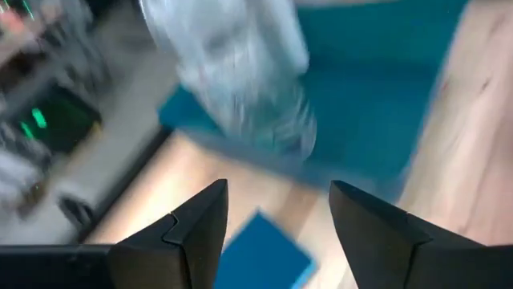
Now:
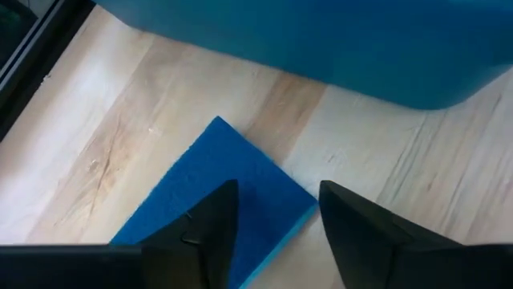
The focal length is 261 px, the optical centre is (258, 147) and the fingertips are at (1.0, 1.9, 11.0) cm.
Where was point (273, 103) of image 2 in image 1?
[290, 202]
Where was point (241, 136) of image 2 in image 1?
[272, 224]
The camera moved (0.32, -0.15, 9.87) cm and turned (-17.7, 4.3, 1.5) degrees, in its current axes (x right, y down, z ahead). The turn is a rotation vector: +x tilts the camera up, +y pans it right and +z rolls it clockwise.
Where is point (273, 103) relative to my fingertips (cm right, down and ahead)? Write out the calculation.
Same point in image 1: (290, 202)
Lens distortion: small
With the camera's turn undone = (290, 202) rotated by (17.7, -4.3, -1.5) degrees = (270, 120)
Shift in y = 120 - 103 = 17 px
Pixels from centre = 120 - 147 = -27 px
Depth = (focal length × move down - pixels from centre × move ahead) / shift = (261 × (-0.15) - (-27) × 9.87) / 17 = (-39.15 - (-266.49)) / 17 = 227.34 / 17 = 13.4 cm
Right of the camera = (x - centre x) × depth / focal length = (273 - 258) × 13.4 / 261 = 0.8 cm
Down from the camera = (y - centre y) × depth / focal length = (103 - 147) × 13.4 / 261 = -2.3 cm
From the fingertips = (right, down, depth) - fingertips = (0.8, -2.3, 13.4) - (1.0, 1.9, 11.0) = (-0.2, -4.2, 2.4) cm
Is that point where the fingertips would close? no
